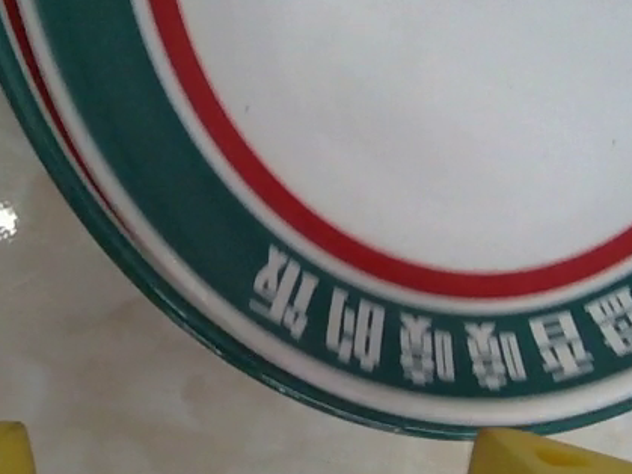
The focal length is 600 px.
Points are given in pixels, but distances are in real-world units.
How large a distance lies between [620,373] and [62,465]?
11.4cm

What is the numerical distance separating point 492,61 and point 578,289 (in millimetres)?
50

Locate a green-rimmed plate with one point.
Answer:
(453, 98)

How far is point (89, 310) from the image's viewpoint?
0.115m

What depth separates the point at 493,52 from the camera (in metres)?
0.129

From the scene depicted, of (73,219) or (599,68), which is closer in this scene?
(73,219)

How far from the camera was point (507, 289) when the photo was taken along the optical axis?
119mm

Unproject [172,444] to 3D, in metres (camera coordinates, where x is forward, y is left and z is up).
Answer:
(0.125, 0.031, -0.045)

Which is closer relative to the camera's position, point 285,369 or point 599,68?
point 285,369

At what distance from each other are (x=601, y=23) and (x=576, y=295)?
59mm

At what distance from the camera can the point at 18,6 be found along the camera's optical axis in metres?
0.078

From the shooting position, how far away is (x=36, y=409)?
113 millimetres

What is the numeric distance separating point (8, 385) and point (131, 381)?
0.080 feet

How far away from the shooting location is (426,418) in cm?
11.0

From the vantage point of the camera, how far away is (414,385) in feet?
0.357

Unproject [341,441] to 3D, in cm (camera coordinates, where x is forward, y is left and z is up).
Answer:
(13.9, -0.6, -4.8)

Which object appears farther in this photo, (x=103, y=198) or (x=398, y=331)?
(x=398, y=331)

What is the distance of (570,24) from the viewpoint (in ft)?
0.437
